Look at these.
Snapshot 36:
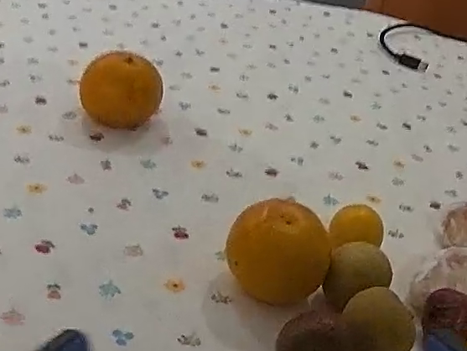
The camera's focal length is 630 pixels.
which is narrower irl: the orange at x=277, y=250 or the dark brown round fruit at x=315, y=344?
The dark brown round fruit
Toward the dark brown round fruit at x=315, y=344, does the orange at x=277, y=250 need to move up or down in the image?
Down
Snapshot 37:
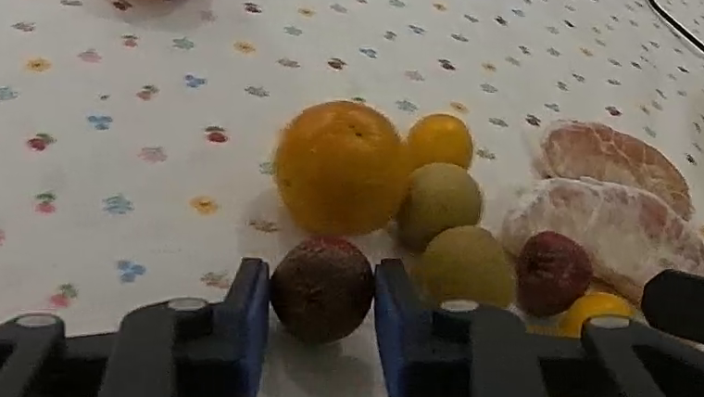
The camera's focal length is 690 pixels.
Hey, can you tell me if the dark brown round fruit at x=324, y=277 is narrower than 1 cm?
No
